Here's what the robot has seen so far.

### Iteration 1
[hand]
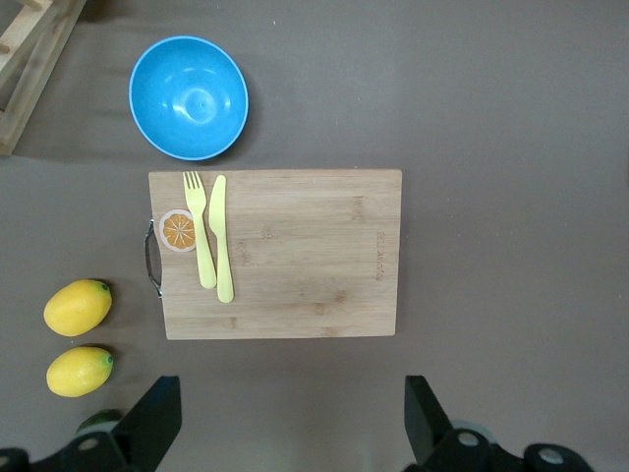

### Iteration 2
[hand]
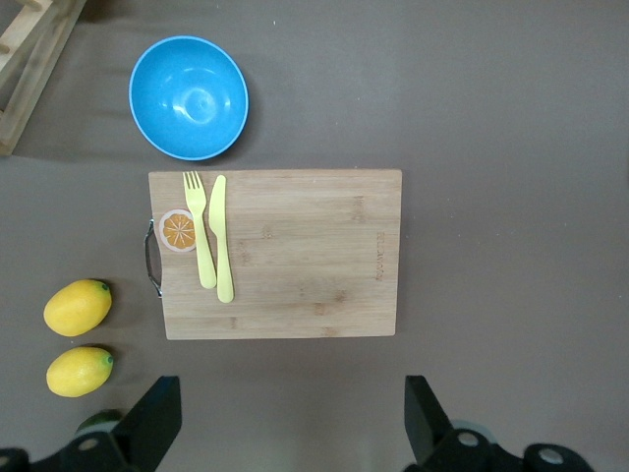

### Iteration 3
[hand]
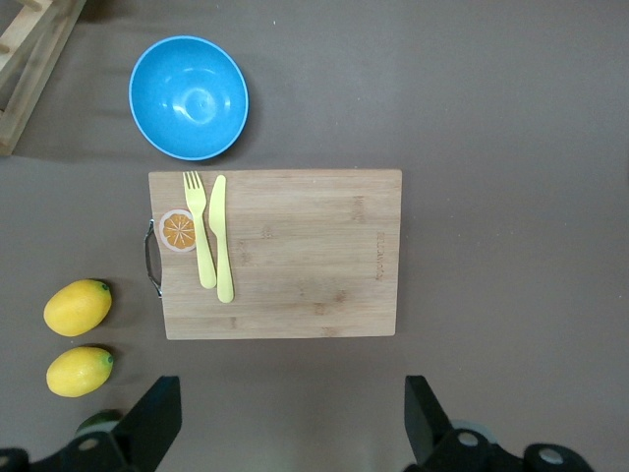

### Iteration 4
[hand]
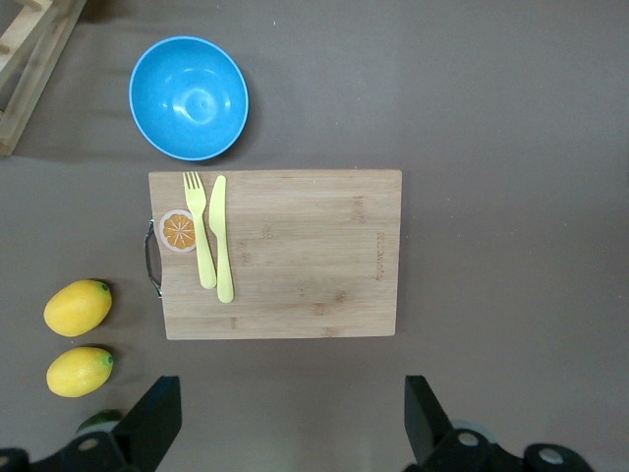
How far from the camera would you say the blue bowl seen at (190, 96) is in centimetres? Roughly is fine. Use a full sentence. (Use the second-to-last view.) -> The picture puts the blue bowl seen at (190, 96) at a depth of 46 cm.
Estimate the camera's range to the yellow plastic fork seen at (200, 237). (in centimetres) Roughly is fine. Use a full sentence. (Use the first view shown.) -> Seen from the camera, the yellow plastic fork seen at (200, 237) lies at a depth of 50 cm.
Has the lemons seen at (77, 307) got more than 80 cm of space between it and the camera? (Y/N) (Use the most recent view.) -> N
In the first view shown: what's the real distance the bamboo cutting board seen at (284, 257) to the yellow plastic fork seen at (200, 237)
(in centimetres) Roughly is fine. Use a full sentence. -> The segment joining the bamboo cutting board seen at (284, 257) and the yellow plastic fork seen at (200, 237) has a length of 11 cm.
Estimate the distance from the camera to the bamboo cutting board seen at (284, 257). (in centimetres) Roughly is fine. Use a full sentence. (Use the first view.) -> Along the camera's viewing axis, the bamboo cutting board seen at (284, 257) is 52 cm out.
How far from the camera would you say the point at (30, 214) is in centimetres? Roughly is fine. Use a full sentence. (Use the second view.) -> The point at (30, 214) sits 50 cm from the camera.
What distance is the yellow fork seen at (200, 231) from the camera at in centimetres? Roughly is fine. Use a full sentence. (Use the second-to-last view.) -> The yellow fork seen at (200, 231) is at a depth of 50 cm.
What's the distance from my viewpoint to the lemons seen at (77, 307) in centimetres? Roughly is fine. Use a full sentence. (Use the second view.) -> The depth of the lemons seen at (77, 307) is 48 cm.
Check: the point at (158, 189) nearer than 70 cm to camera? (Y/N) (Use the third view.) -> Y
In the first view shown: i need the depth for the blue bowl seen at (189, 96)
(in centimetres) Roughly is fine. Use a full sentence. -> The distance between the lens and the blue bowl seen at (189, 96) is 46 cm.
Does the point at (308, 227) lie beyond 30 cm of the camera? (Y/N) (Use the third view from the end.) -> Y
